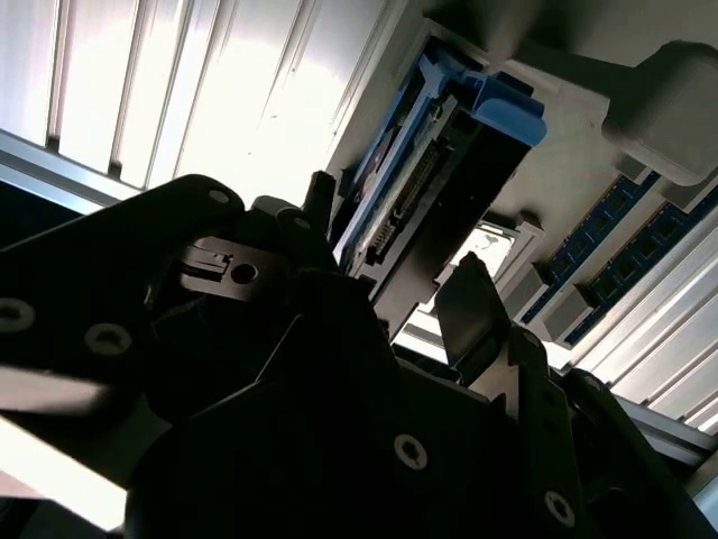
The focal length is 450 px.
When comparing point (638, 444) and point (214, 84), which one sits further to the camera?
point (214, 84)

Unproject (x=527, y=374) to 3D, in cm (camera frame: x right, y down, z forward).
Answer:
(3.8, 2.4, 9.8)

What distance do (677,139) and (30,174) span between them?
13.55 inches

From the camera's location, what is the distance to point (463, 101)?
0.362 ft

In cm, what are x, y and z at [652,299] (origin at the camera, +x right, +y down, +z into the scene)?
(21.0, 2.3, 31.3)

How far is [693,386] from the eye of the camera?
13.90 inches

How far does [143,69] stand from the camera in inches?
9.92

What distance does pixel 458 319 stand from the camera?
14.1cm

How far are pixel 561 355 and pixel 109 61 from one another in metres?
0.365

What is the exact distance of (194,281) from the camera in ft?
0.319

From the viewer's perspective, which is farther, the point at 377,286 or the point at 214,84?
the point at 214,84

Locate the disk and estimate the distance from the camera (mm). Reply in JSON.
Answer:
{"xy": [449, 168], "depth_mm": 114}

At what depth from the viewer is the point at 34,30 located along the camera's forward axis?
0.244 m

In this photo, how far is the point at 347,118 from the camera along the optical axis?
10.28 inches

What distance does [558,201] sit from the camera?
0.893ft

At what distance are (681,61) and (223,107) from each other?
0.737ft

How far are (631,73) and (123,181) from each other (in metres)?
0.283

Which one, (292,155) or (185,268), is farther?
(292,155)
